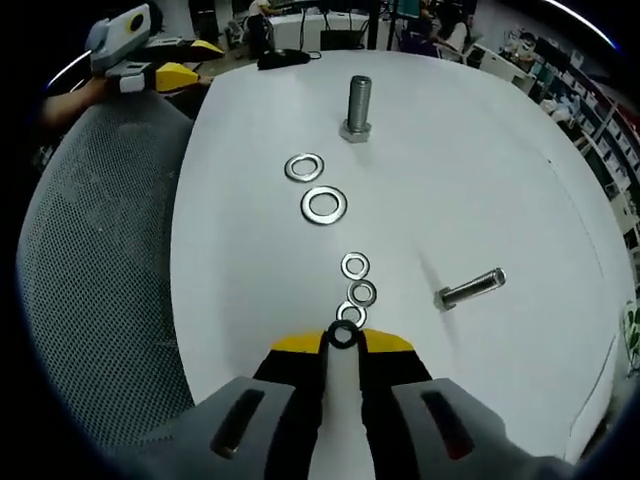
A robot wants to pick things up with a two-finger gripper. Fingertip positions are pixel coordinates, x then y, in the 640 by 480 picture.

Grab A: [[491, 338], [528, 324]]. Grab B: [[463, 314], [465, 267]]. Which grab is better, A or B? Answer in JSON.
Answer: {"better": "B", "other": "misses"}

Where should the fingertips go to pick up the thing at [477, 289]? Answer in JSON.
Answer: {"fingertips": [[450, 255], [481, 326]]}

